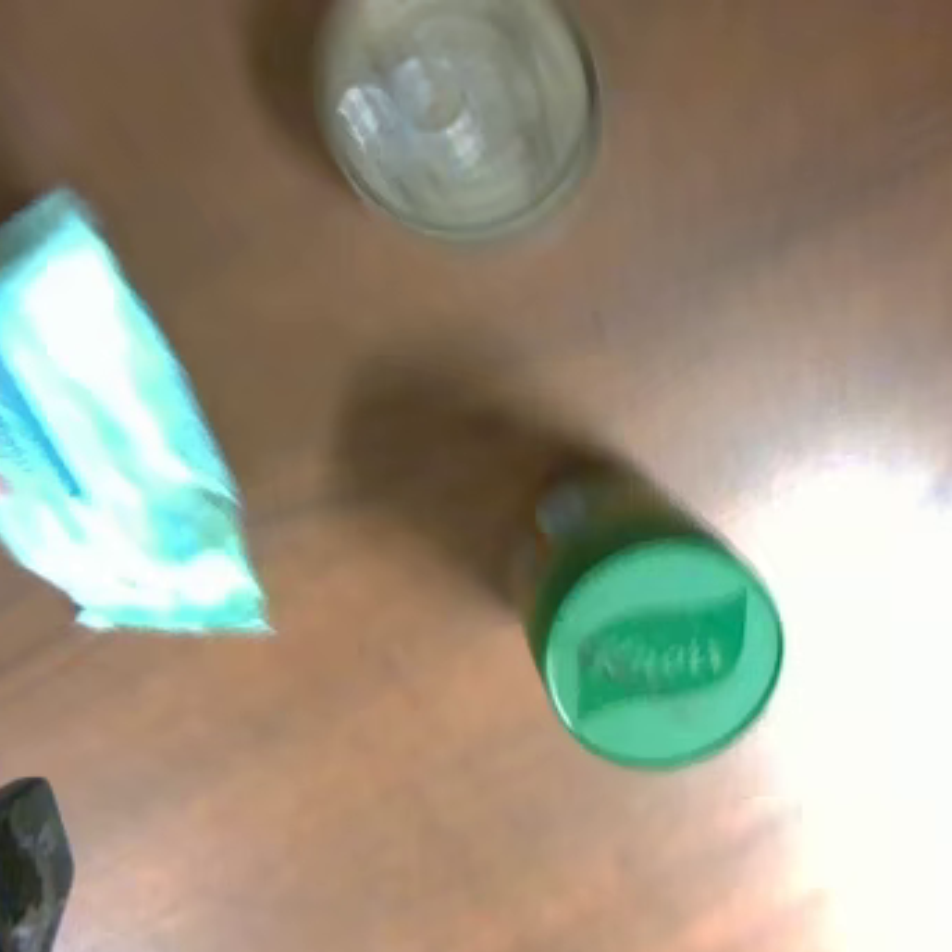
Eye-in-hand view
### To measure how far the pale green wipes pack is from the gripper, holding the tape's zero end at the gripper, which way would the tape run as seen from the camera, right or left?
left

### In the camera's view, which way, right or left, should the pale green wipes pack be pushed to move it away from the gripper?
left

